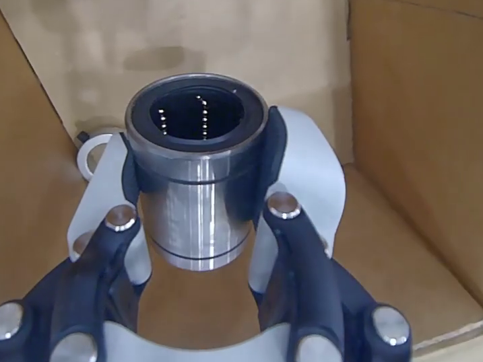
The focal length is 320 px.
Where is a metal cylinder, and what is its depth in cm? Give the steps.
Location: (192, 128)
Endpoints: (180, 267), (200, 73)
Size in the image = √((200 − 180)² + (267 − 73)²) = 195 px
True size ≈ 7.8 cm
Depth = focal length × true size ÷ size in the image = 320 × 7.8 ÷ 195 = 12.8 cm
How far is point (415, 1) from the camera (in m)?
0.152
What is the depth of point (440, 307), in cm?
16.8
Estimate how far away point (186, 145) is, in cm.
9.7
